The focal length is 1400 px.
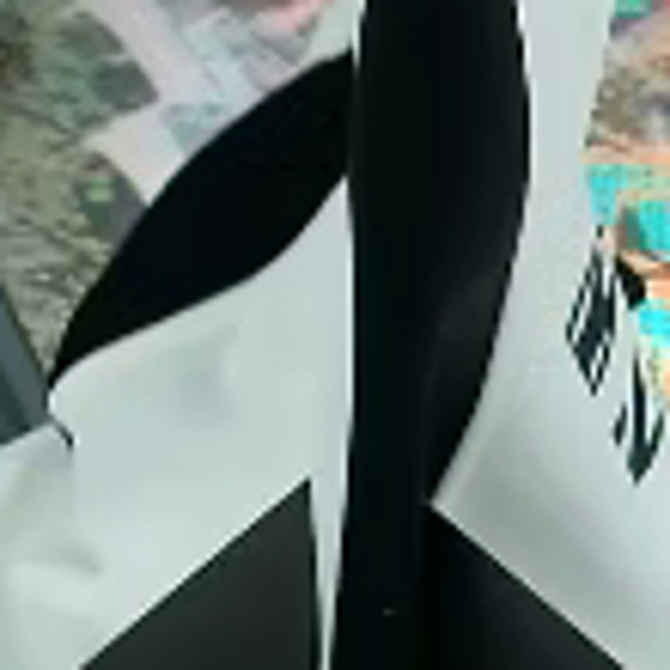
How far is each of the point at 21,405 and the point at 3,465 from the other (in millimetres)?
39

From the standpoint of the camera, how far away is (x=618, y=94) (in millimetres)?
651

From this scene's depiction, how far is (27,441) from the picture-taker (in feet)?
1.882

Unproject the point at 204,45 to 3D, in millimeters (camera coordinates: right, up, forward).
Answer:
(-67, 147, 713)

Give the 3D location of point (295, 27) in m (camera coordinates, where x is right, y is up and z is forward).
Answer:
(-0.020, 0.156, 0.711)

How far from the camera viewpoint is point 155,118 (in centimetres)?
68.7

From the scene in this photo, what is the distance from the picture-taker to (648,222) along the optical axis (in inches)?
23.67

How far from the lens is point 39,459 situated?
1.856 feet

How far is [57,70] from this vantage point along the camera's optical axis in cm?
72.0

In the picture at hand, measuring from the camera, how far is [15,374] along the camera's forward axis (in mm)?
610

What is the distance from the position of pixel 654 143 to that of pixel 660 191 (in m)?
0.030

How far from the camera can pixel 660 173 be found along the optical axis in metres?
0.618

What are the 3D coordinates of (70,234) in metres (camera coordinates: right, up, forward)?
(-0.123, 0.047, 0.652)

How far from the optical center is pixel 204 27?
0.721 m
